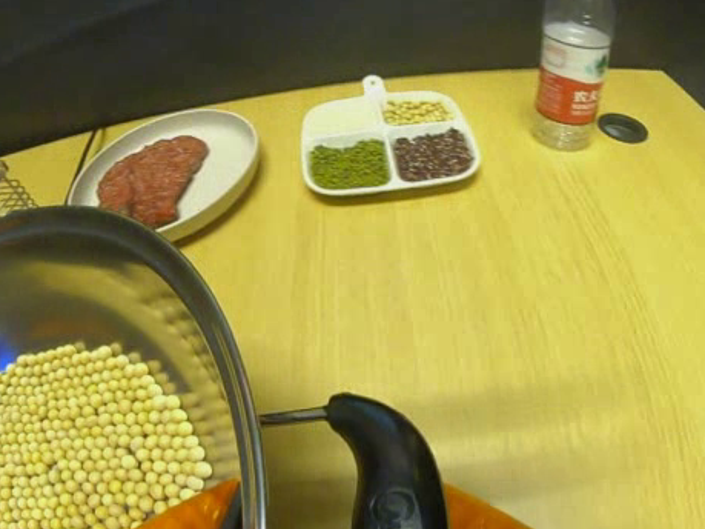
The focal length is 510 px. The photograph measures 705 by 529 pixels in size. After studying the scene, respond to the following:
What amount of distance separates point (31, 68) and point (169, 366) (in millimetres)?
520

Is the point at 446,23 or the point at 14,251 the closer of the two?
the point at 14,251

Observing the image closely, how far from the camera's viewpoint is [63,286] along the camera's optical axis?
187 mm

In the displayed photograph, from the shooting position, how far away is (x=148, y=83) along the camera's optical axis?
1.635 ft

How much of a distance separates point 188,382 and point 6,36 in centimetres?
53.8

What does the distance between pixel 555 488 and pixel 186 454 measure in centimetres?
19.1

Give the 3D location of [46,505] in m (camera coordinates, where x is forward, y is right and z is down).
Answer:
(0.144, -0.119, 0.107)

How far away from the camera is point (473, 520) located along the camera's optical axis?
10.8 centimetres

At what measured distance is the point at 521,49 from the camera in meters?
0.464

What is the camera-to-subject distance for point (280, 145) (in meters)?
0.457

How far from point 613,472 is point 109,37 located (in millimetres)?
613

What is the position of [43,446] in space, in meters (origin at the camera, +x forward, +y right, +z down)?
(0.161, -0.127, 0.085)

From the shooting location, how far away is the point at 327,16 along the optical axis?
430mm

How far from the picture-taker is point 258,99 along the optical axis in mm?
525

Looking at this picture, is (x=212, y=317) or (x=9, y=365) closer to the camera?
(x=212, y=317)

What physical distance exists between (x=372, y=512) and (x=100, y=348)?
149 mm

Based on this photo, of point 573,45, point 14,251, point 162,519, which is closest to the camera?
point 162,519

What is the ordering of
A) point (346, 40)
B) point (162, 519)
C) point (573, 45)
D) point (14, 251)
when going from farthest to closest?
1. point (346, 40)
2. point (573, 45)
3. point (14, 251)
4. point (162, 519)

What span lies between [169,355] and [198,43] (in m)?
0.421

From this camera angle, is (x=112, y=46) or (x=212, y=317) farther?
(x=112, y=46)

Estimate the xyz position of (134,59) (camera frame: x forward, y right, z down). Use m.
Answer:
(0.464, -0.237, -0.262)

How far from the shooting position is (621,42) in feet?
1.477

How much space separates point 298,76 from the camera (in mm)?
503
